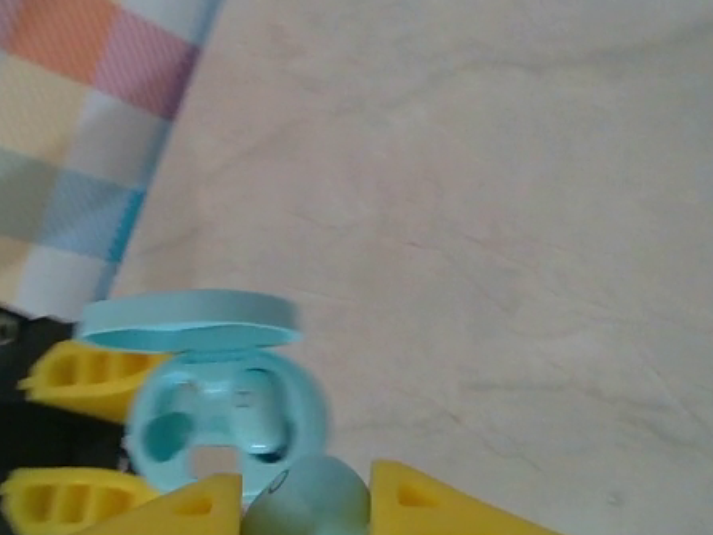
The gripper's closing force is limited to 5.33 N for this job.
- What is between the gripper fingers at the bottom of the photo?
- A pale teal earbud
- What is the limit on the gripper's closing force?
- 5.33 N
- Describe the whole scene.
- A pale teal case with its lid open sits near two pairs of yellow gripper fingers, with one earbud inside it and one slot empty. The nearer fingers have a matching teal earbud between them. The surface is pale and marble-like, with a colourful checked cloth in the upper left.
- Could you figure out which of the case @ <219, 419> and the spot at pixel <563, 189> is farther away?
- the spot at pixel <563, 189>
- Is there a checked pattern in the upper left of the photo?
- Yes, there is a colourful checked cloth there.
